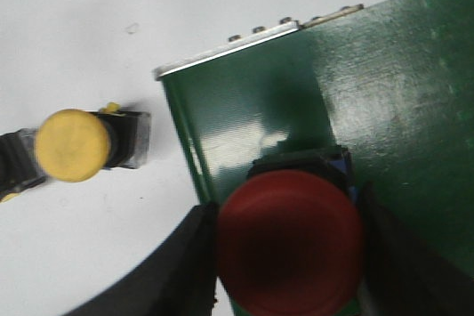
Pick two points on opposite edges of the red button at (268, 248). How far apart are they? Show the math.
Actual span ≈ 3.7 cm
Opposite edges: (217, 248), (361, 248)
Span in pixels = 361 - 217 = 144 px
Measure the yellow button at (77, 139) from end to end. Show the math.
Actual span ≈ 3.8 cm
Opposite edges: (46, 171), (98, 119)
Span in pixels = √((98 - 46)² + (171 - 119)²) = 74 px
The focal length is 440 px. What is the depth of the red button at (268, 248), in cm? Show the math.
Depth = focal length × actual span / span in pixels = 440 × 3.7 / 144 = 11.3 cm
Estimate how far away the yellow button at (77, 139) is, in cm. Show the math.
Depth = focal length × actual span / span in pixels = 440 × 3.8 / 74 = 22.6 cm
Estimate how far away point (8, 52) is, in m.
0.304
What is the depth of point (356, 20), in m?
0.221
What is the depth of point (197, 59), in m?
0.225
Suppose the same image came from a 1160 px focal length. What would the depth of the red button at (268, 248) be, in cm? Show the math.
Depth = focal length × actual span / span in pixels = 1160 × 3.7 / 144 = 29.8 cm
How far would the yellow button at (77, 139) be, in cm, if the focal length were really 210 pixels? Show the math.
Depth = focal length × actual span / span in pixels = 210 × 3.8 / 74 = 10.8 cm
